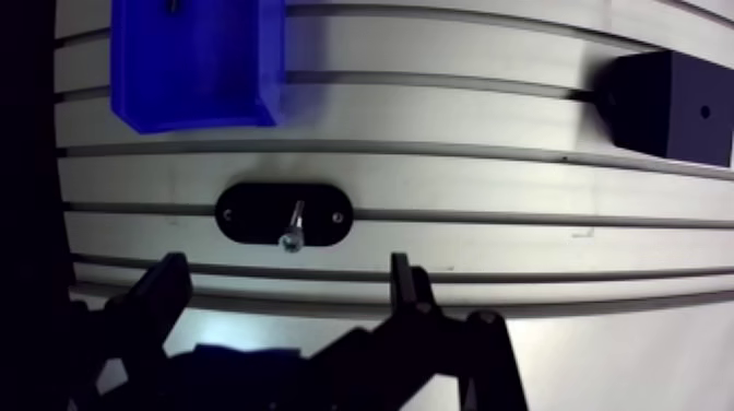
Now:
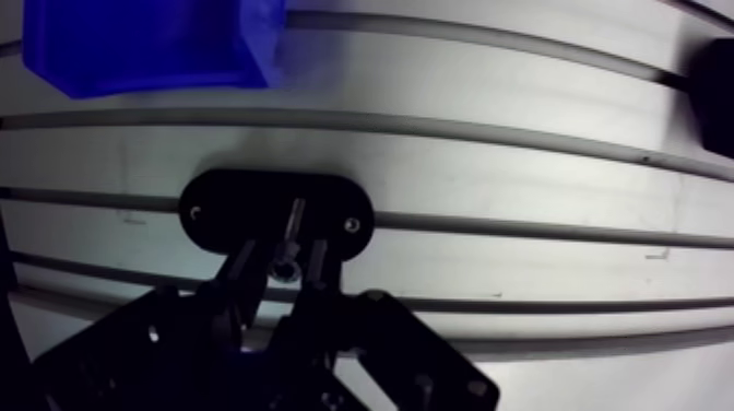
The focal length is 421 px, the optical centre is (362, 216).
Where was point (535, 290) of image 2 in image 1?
[481, 264]
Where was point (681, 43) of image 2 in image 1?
[586, 65]
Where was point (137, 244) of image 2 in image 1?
[181, 241]
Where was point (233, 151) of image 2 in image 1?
[254, 170]
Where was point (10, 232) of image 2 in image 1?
[71, 237]
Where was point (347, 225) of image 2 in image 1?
[334, 217]
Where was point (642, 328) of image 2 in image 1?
[582, 296]
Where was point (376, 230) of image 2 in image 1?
[354, 221]
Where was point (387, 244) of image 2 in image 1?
[363, 232]
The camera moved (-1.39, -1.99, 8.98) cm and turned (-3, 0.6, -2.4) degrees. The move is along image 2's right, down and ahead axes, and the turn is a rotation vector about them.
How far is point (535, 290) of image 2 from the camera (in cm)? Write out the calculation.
In image 1: (481, 264)
Lens distortion: too large to triangulate
Estimated depth: about 23.2 cm
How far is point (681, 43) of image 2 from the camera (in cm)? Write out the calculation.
In image 1: (586, 65)
Lens distortion: too large to triangulate
Estimated depth: about 18.1 cm
